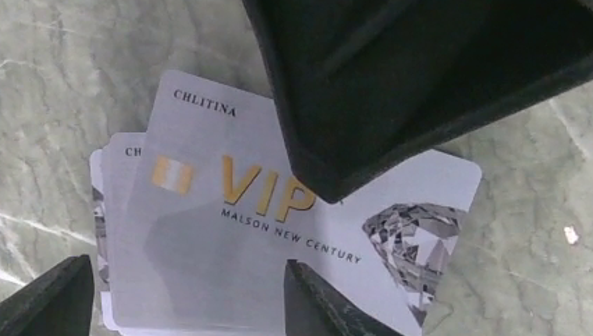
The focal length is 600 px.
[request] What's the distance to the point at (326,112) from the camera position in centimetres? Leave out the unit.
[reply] 11.8
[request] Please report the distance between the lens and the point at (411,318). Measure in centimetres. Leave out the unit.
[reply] 16.0
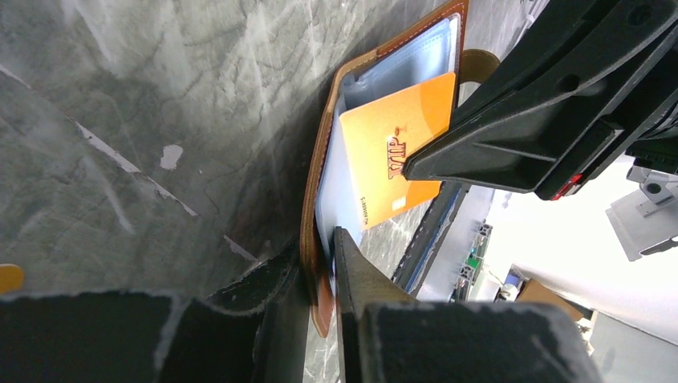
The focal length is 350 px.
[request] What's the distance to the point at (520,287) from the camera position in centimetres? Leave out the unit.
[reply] 232.3
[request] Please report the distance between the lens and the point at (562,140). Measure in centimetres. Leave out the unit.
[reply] 17.4
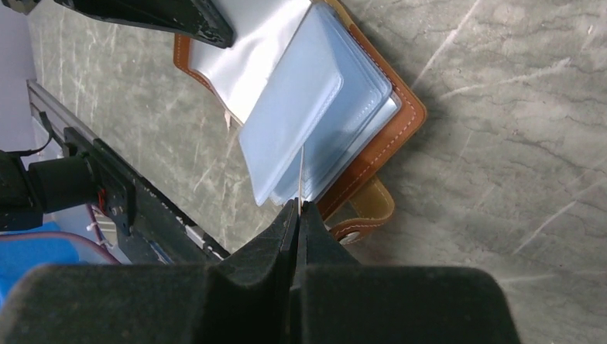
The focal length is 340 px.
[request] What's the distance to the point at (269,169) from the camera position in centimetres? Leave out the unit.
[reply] 17.9
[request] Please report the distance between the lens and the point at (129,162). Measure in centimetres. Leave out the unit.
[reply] 37.9
